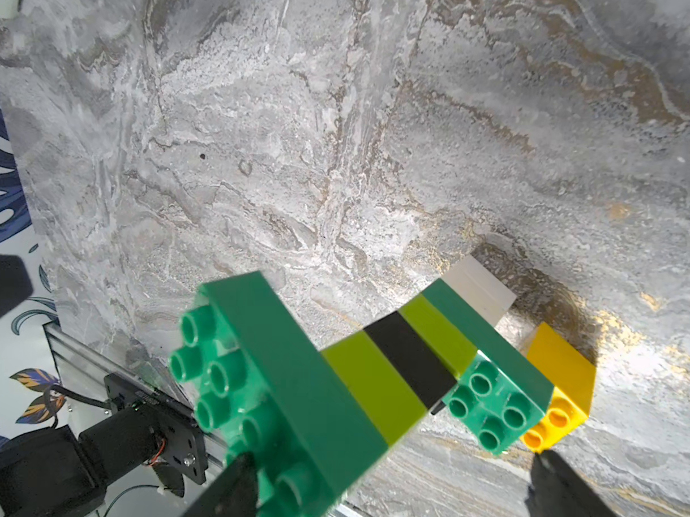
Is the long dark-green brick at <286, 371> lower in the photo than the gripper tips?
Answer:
no
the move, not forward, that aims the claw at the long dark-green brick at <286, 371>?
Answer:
2.8cm left, 2.5cm up
